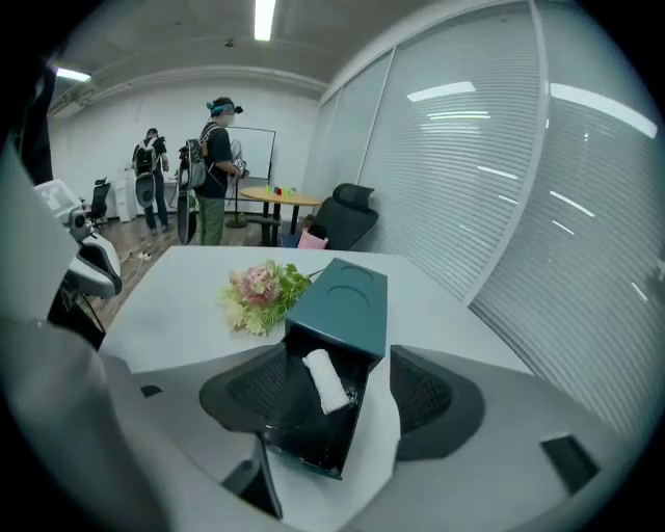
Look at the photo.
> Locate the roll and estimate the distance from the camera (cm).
(326, 382), 18 cm
